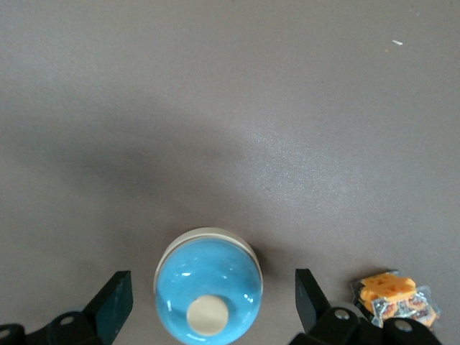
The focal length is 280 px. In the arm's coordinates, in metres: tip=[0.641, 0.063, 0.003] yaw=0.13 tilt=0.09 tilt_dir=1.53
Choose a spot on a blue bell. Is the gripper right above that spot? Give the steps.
Blue bell: pixel (208, 295)
Going straight down, the gripper lands at: (213, 274)
Offset right in the picture ≈ -0.001 m
Offset up in the picture ≈ 0.001 m
Picture right, in the arm's axes = (cos(yaw), sin(yaw)) = (cos(0.13), sin(0.13)) = (0.992, 0.130)
Picture up, in the arm's axes = (-sin(yaw), cos(yaw)) = (-0.130, 0.992)
Move = offset right × picture right + offset up × picture up = -0.001 × (0.992, 0.130) + 0.001 × (-0.130, 0.992) = (-0.001, 0.001) m
Goal = tip + move = (0.641, 0.063) + (-0.001, 0.001) = (0.640, 0.064) m
Length of the move = √((-0.001)² + 0.001²) = 0.001 m
Lined up (within 0.02 m)? 0.001 < 0.02, so yes
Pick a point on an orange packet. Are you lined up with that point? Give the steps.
Orange packet: pixel (392, 295)
Going straight down, the gripper lands at: (213, 274)
Offset right in the picture ≈ 0.098 m
Offset up in the picture ≈ -0.008 m
Picture right, in the arm's axes = (cos(yaw), sin(yaw)) = (cos(0.13), sin(0.13)) = (0.992, 0.130)
Picture up, in the arm's axes = (-sin(yaw), cos(yaw)) = (-0.130, 0.992)
Move = offset right × picture right + offset up × picture up = 0.098 × (0.992, 0.130) + (-0.008) × (-0.130, 0.992) = (0.098, 0.005) m
Goal = tip + move = (0.641, 0.063) + (0.098, 0.005) = (0.739, 0.068) m
Length of the move = √(0.098² + 0.005²) = 0.098 m
Lined up (within 0.02 m)? 0.098 ≥ 0.02, so no
